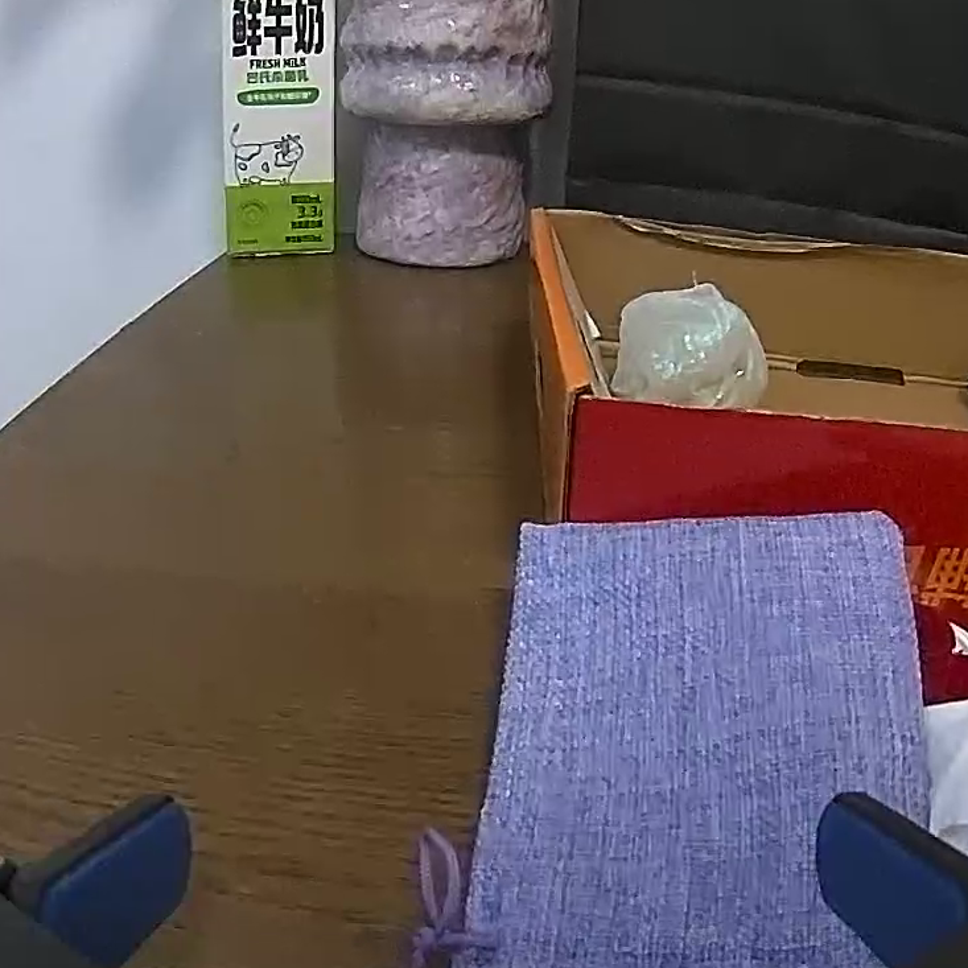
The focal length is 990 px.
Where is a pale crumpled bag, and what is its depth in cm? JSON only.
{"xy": [692, 350], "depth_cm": 36.9}
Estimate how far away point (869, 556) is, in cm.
22.9
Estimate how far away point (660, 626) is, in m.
0.23
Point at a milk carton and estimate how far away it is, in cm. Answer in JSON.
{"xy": [279, 86], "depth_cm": 56.5}
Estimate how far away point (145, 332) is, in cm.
49.3
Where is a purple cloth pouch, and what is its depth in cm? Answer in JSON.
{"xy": [699, 786], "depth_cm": 19.8}
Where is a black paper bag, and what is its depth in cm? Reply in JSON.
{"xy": [791, 20], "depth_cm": 50.0}
